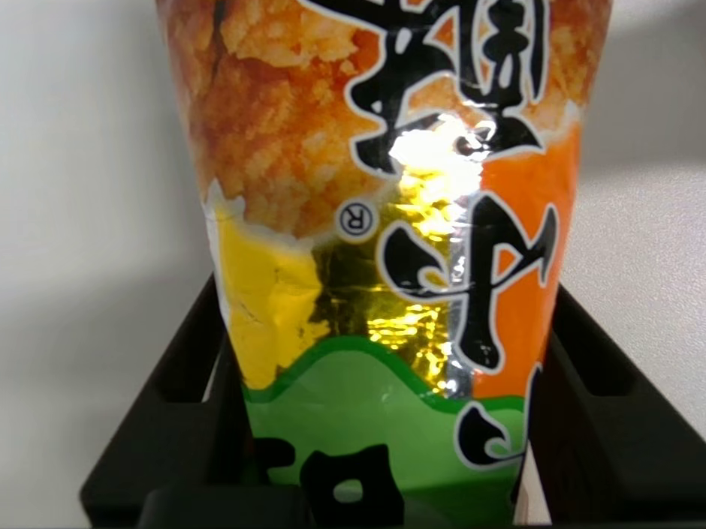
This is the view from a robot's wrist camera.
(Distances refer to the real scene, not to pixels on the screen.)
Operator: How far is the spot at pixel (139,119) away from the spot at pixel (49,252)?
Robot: About 1.8 inches.
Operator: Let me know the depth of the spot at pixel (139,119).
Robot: About 5.3 inches.
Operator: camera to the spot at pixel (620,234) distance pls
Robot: About 4.4 inches.
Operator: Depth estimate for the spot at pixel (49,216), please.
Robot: About 5.5 inches.
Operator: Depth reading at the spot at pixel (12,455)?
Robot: About 5.4 inches.
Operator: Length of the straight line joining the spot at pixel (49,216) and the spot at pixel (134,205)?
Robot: About 1.1 inches.
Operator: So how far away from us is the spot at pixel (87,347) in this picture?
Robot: About 5.3 inches.
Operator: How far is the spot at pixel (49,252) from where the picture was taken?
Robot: About 5.4 inches.
